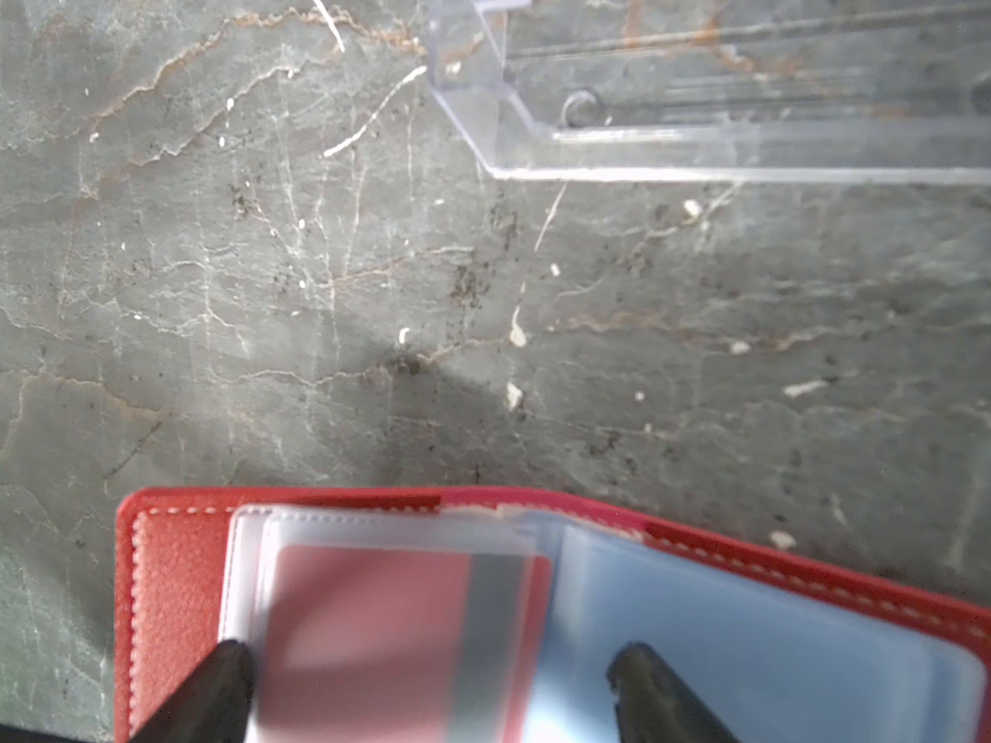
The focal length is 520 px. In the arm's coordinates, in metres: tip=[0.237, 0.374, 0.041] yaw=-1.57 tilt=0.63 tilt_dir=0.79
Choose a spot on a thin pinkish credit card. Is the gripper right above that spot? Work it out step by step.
Thin pinkish credit card: at (369, 628)
Going straight down, the gripper lands at: (431, 666)
Offset right in the image ≈ -0.004 m
Offset up in the image ≈ 0.013 m
Image right, in the arm's axes = (cos(yaw), sin(yaw)) = (cos(-1.57), sin(-1.57)) = (0.001, -1.000)
Image up, in the arm's axes = (-sin(yaw), cos(yaw)) = (1.000, 0.001)
Move = offset right × image right + offset up × image up = -0.004 × (0.001, -1.000) + 0.013 × (1.000, 0.001) = (0.013, 0.004) m
New position = tip + move = (0.237, 0.374) + (0.013, 0.004) = (0.250, 0.378) m
Length of the move = √(0.013² + 0.004²) = 0.014 m
Lined up (within 0.02 m)? 0.014 < 0.02, so yes
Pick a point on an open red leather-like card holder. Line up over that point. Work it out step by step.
Open red leather-like card holder: at (174, 587)
Going straight down, the gripper lands at: (431, 666)
Offset right in the image ≈ -0.040 m
Offset up in the image ≈ 0.015 m
Image right, in the arm's axes = (cos(yaw), sin(yaw)) = (cos(-1.57), sin(-1.57)) = (0.001, -1.000)
Image up, in the arm's axes = (-sin(yaw), cos(yaw)) = (1.000, 0.001)
Move = offset right × image right + offset up × image up = -0.040 × (0.001, -1.000) + 0.015 × (1.000, 0.001) = (0.015, 0.040) m
New position = tip + move = (0.237, 0.374) + (0.015, 0.040) = (0.252, 0.414) m
Length of the move = √(0.015² + 0.040²) = 0.043 m
Lined up before moving (within 0.02 m)? 0.043 ≥ 0.02, so no
